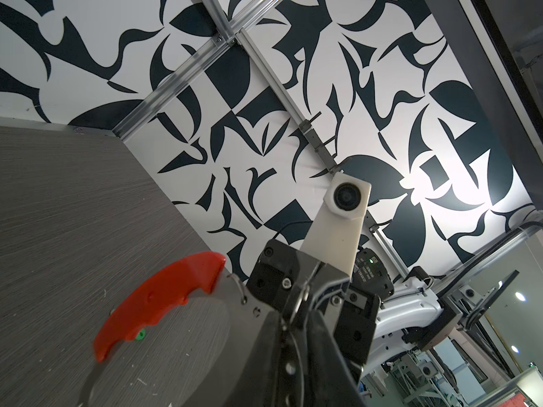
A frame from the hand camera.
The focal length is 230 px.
[INFO] the spot at (399, 175) compared to the spot at (93, 211), nearer: The spot at (93, 211)
[INFO] camera range to the spot at (109, 206): 509 millimeters
[INFO] the spot at (457, 115) vs the spot at (342, 381) closest: The spot at (342, 381)
[INFO] the spot at (205, 232) depth: 783 millimeters
[INFO] measured distance the spot at (342, 381) to the spot at (93, 211): 545 millimeters
[INFO] distance from camera to the spot at (422, 193): 690 millimeters
[INFO] 3D dist the spot at (457, 115) to the spot at (205, 232): 863 millimeters
[INFO] estimated 3D distance, the spot at (399, 175) to the spot at (422, 193): 96 millimeters
